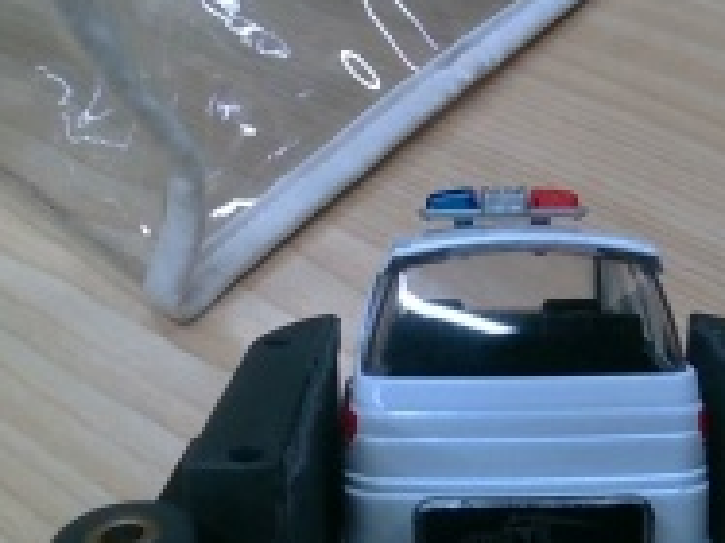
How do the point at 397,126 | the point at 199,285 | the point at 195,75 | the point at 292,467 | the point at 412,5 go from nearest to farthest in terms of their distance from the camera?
the point at 292,467 → the point at 199,285 → the point at 397,126 → the point at 195,75 → the point at 412,5

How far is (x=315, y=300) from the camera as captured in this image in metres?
0.167

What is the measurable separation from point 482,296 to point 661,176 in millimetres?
115

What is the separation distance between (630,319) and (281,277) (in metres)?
0.096

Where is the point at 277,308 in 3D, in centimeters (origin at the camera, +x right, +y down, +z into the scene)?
(-1.6, 0.7, 16.6)

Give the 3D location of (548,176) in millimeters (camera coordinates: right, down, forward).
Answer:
(43, -21, 190)

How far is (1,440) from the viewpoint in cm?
14.9

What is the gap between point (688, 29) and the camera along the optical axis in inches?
9.14

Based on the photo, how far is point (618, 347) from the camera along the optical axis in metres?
0.086

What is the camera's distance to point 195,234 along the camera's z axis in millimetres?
157

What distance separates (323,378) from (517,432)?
0.069 ft

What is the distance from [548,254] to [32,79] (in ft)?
0.596

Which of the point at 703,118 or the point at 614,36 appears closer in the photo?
the point at 703,118

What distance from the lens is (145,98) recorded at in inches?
5.56

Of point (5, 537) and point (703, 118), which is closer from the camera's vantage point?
point (5, 537)

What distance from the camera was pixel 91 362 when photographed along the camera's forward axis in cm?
16.0

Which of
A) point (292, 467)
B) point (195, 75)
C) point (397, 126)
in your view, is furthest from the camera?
point (195, 75)

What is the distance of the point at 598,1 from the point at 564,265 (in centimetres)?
18.0

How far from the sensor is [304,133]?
205 mm

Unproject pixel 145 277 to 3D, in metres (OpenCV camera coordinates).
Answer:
(-0.043, 0.001, 0.175)

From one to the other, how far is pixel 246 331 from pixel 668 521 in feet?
0.328

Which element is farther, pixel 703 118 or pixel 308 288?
pixel 703 118

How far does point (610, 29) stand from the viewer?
0.767 ft
